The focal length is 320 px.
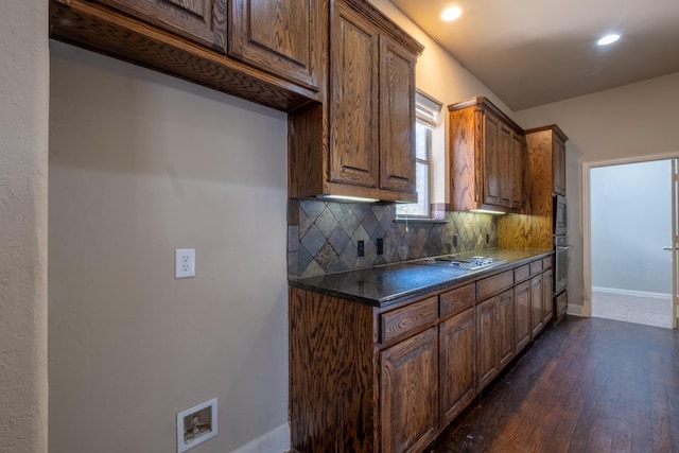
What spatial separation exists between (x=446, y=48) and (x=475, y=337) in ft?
8.62

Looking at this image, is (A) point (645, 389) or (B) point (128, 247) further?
(A) point (645, 389)

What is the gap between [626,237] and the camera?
521 cm

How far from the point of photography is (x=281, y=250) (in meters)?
1.71

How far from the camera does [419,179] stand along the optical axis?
2984mm

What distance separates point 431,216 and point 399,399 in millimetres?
1891

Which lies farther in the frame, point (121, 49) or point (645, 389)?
point (645, 389)

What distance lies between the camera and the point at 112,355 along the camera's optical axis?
1.18m

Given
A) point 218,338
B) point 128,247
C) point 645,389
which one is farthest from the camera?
point 645,389

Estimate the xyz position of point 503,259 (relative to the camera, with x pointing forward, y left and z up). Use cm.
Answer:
(271, -140, -28)

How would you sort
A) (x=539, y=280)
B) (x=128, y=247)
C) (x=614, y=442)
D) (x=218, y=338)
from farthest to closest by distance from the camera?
(x=539, y=280) → (x=614, y=442) → (x=218, y=338) → (x=128, y=247)

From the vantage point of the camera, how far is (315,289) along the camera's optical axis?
161 centimetres

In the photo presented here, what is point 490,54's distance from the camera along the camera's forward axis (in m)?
3.14

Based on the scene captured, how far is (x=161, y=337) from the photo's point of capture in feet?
4.26

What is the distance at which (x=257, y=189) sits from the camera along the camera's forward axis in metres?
1.61

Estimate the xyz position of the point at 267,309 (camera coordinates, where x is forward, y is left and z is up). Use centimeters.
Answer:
(166, 38, -43)

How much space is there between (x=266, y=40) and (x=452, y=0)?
5.95 feet

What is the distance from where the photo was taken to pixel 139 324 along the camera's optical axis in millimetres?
1242

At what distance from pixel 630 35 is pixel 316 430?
13.2ft

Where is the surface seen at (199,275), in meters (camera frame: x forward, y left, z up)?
(1.40, 0.62, -0.22)

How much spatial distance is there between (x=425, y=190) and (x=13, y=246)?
9.38 ft

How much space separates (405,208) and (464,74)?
5.89 ft

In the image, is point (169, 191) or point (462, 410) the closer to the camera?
point (169, 191)
